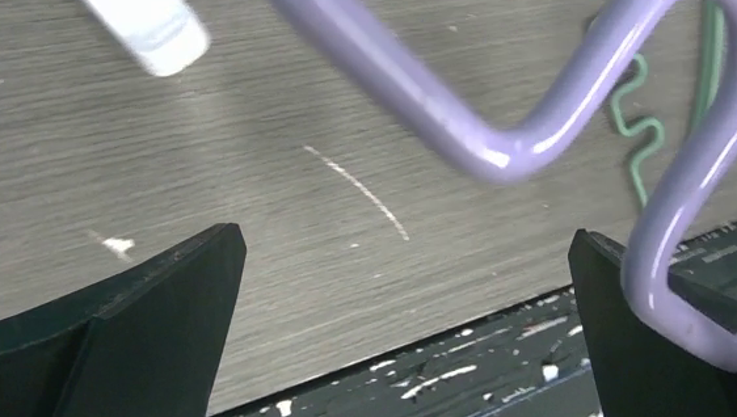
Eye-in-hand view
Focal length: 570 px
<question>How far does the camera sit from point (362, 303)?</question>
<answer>approximately 31.6 centimetres</answer>
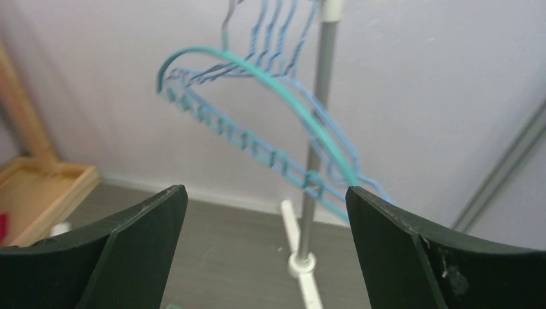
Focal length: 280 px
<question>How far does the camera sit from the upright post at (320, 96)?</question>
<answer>approximately 36.7 centimetres</answer>
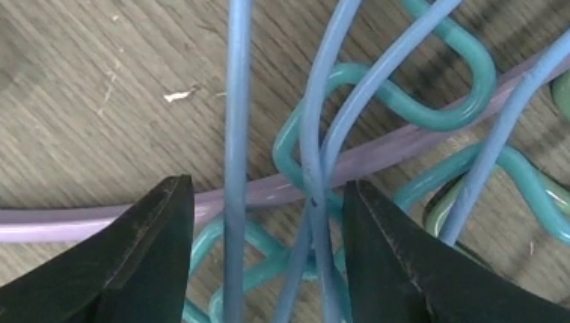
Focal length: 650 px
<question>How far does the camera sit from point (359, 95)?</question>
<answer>approximately 14.9 centimetres</answer>
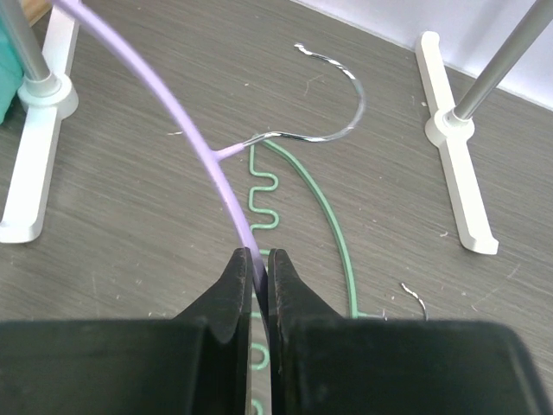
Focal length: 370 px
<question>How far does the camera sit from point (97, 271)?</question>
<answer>approximately 35.3 centimetres</answer>
